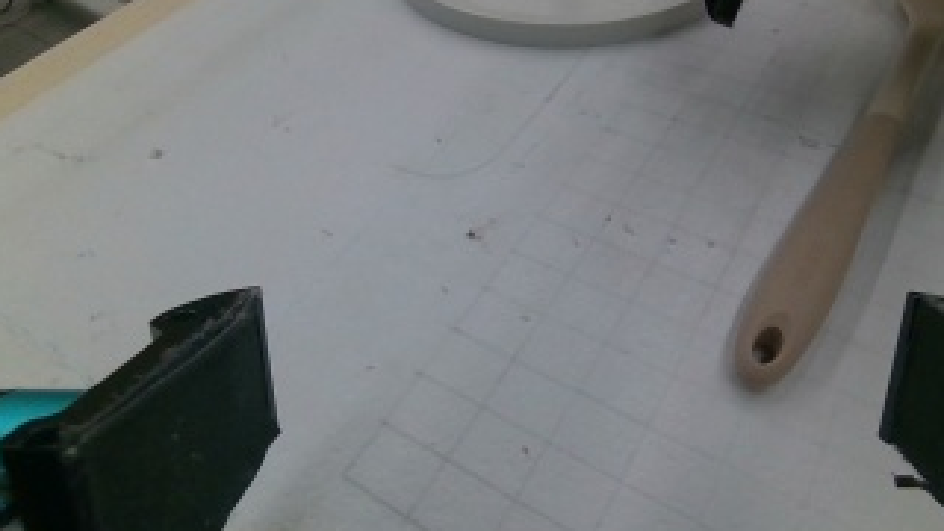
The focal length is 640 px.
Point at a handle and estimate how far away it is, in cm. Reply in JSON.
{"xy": [792, 293], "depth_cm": 20.3}
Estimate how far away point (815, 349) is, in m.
0.206
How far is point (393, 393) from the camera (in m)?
0.204
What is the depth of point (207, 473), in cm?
7.7
